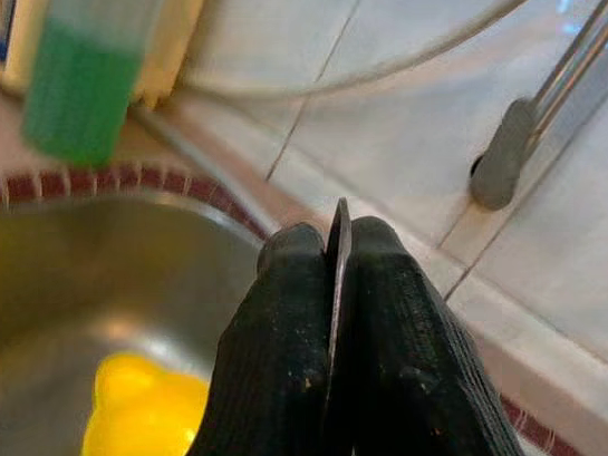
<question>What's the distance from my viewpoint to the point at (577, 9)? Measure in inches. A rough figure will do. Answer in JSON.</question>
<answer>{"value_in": 12}</answer>
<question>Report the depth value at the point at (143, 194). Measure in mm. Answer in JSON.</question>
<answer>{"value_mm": 317}</answer>
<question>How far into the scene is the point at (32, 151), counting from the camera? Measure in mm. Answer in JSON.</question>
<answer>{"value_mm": 275}</answer>
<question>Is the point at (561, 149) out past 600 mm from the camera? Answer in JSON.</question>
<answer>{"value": false}</answer>
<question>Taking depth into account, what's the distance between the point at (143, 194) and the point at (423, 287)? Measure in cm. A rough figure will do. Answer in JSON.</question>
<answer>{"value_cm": 29}</answer>
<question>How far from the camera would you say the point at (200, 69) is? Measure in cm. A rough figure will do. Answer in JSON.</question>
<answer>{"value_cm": 43}</answer>
